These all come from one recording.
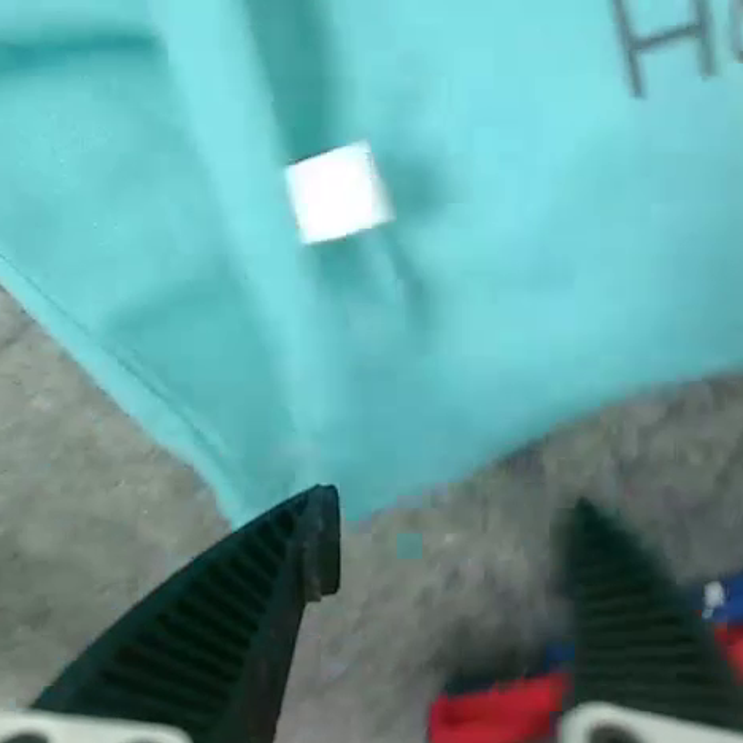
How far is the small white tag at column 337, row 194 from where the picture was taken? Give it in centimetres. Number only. 16.8
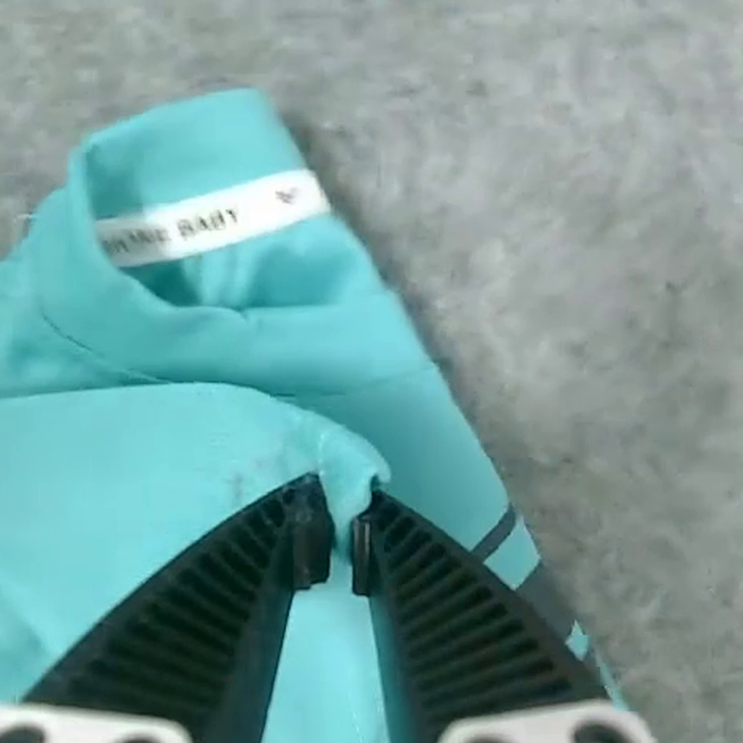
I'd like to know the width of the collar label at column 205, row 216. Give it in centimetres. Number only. 1.2
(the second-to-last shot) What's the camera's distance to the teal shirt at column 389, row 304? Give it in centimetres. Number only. 18.2
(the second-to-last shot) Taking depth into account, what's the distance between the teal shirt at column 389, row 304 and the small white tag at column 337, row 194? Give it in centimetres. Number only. 3.1
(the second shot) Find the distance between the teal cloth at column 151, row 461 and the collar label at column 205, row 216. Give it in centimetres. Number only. 5.4
